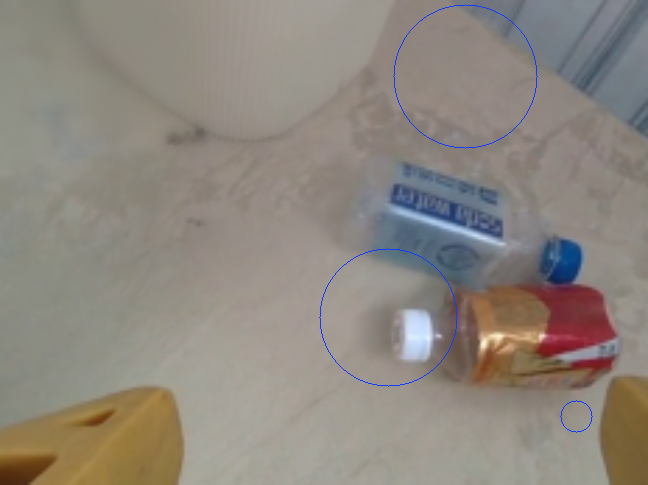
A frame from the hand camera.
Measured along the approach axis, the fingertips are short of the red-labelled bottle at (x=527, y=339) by 206 mm.
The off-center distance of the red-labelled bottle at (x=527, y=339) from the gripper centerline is 82 mm to the right.
